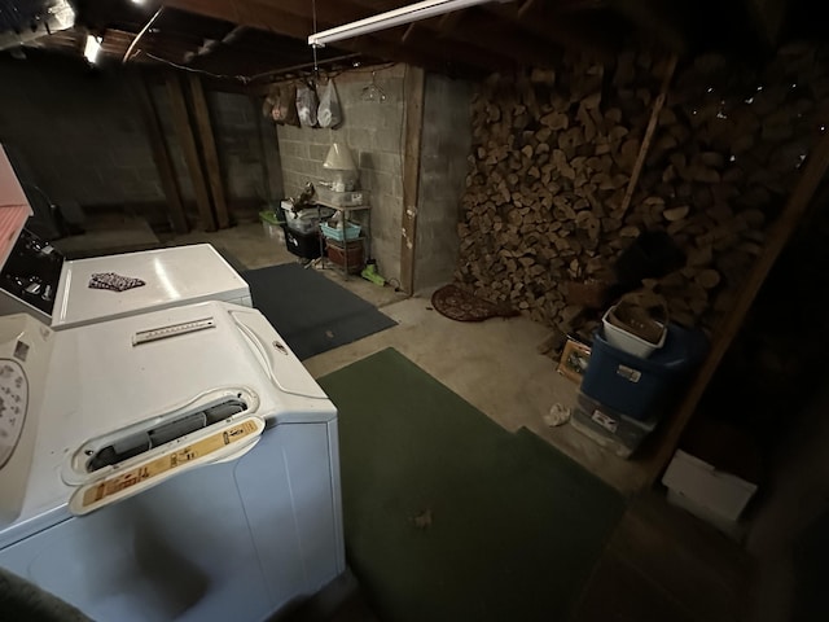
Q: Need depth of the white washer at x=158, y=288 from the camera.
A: About 1.51 m.
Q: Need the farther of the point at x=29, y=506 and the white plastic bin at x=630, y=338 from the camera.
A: The white plastic bin at x=630, y=338 is further away.
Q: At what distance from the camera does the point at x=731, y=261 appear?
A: It's roughly 1.88 m from the lens.
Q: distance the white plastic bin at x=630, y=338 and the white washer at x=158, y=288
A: Straight line: 1.85 m.
